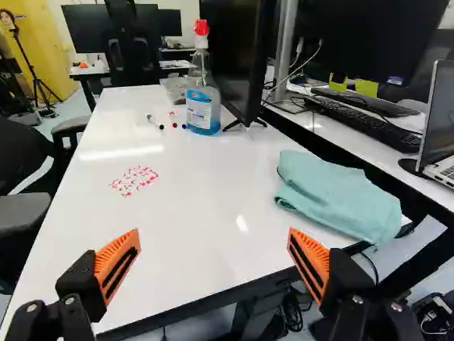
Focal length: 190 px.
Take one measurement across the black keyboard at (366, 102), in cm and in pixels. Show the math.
True size ≈ 41.1 cm
Opposite edges: (317, 87), (407, 115)
Size in pixels = √((407 − 317)² + (115 − 87)²) = 94 px
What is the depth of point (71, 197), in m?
0.358
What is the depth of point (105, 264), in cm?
12.7
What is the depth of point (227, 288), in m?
0.230
